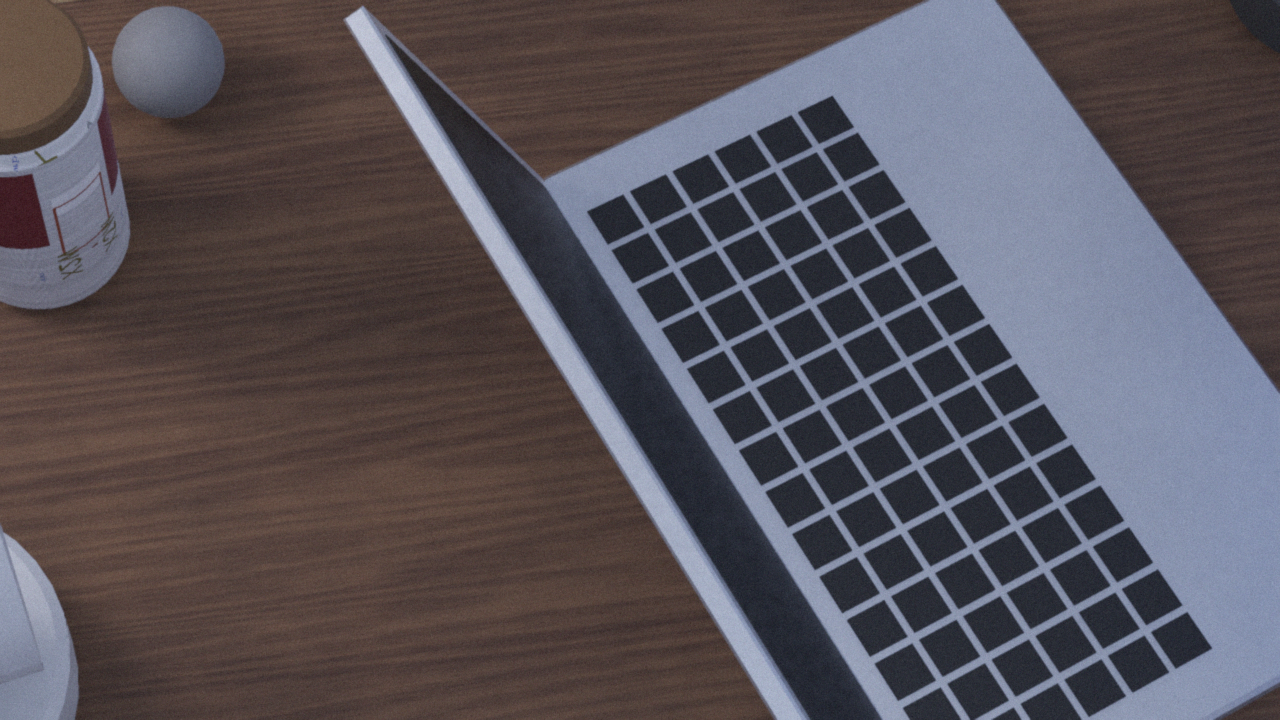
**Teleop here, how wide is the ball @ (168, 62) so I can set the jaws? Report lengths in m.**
A gripper closing on the ball @ (168, 62) needs an opening of about 0.042 m.

